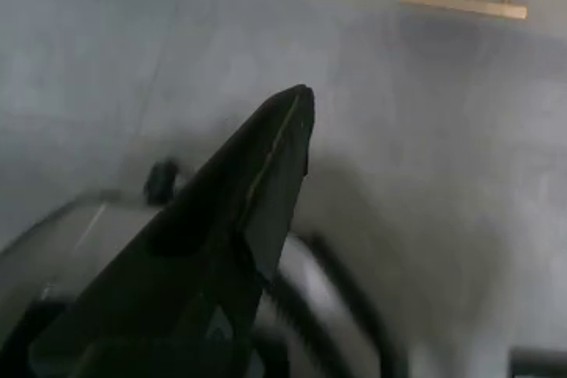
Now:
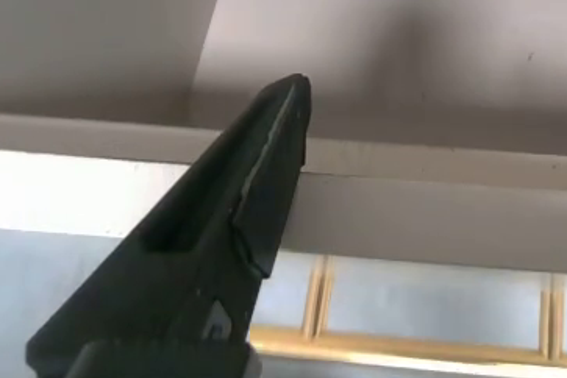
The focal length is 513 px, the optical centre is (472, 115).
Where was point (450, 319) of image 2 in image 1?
[444, 160]
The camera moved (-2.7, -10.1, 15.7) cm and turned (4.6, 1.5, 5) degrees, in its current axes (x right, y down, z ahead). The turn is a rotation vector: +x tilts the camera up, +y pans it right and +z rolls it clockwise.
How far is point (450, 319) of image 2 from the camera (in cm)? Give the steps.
In image 1: (444, 160)
Lens distortion: small
Without the rotation = (444, 160) rotated by (-4.6, -1.5, -5) degrees = (436, 205)
Parallax in y = 205 - 319 = -114 px
Pixels from centre = 205 - 115 = 90 px
Depth = (focal length · move down - pixels from centre · move ahead) / parallax = (513 · (-10.1) - 90 · 15.7) / (-114) = (-5181.3 - 1413) / (-114) = -6594.3 / (-114) = 57.8 cm
